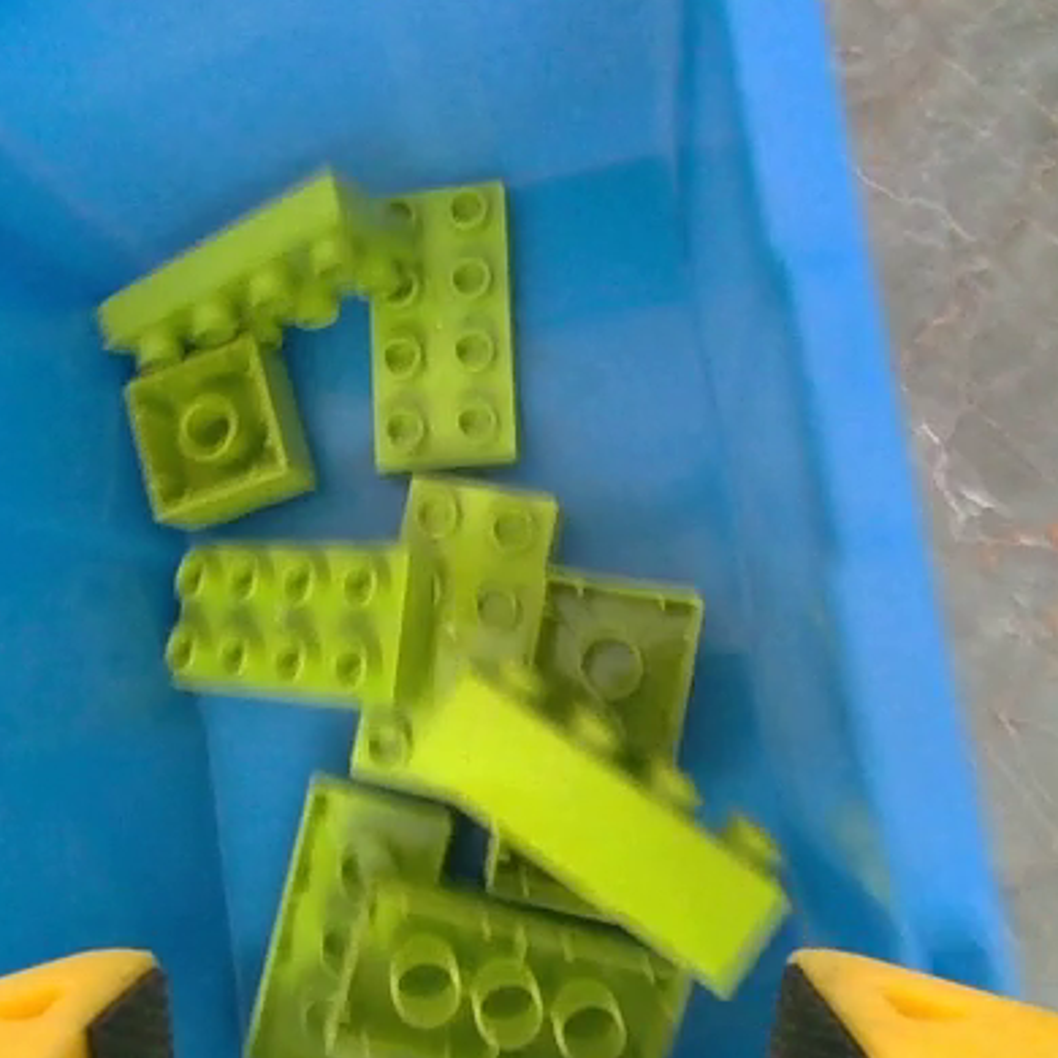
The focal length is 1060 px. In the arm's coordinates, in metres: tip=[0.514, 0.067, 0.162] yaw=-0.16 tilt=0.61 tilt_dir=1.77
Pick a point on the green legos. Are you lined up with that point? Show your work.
Green legos: pixel (457, 750)
Spot straight below the gripper: (587, 873)
Gap right in the image ≈ -0.021 m
Gap up in the image ≈ 0.020 m
Image right, in the arm's axes = (cos(yaw), sin(yaw)) = (cos(-0.16), sin(-0.16)) = (0.987, -0.159)
Image up, in the arm's axes = (-sin(yaw), cos(yaw)) = (0.159, 0.987)
Move = gap right * image right + gap up * image up = -0.021 * (0.987, -0.159) + 0.020 * (0.159, 0.987) = (-0.018, 0.023) m
Goal = tip + move = (0.514, 0.067) + (-0.018, 0.023) = (0.496, 0.090) m
Length of the move = sqrt((-0.018)^2 + 0.023^2) = 0.029 m
Lined up (within 0.02 m)? 0.029 >= 0.02, so no
